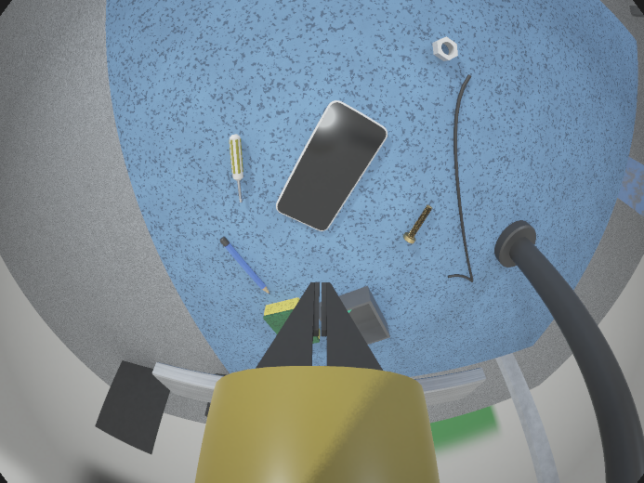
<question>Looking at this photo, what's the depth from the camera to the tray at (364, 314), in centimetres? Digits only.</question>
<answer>43.2</answer>
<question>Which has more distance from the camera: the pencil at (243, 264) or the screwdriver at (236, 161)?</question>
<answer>pencil</answer>
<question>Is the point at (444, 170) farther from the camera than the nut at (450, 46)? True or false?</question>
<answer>true</answer>
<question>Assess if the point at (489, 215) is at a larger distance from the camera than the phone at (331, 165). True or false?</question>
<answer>true</answer>
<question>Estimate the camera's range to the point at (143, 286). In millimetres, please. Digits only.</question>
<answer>1289</answer>
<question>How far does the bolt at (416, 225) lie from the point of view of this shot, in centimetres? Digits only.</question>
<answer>31.8</answer>
